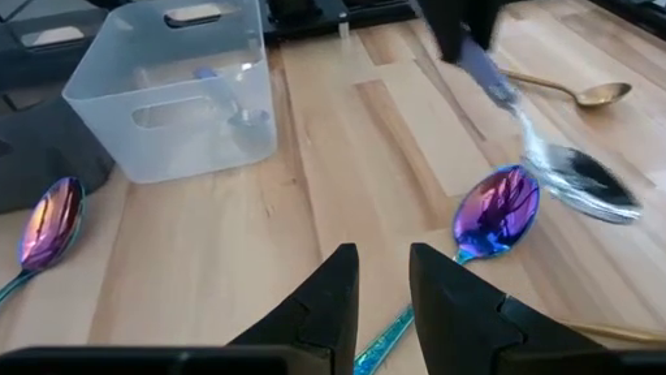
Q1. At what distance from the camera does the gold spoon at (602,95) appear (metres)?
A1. Roughly 0.353 m

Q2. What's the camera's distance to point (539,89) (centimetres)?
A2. Roughly 38.3 cm

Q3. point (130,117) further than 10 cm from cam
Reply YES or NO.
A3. YES

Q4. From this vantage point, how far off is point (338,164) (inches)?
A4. Roughly 13.2 in

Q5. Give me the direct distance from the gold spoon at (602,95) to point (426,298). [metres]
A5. Roughly 0.351 m

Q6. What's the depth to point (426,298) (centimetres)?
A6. Roughly 9.5 cm

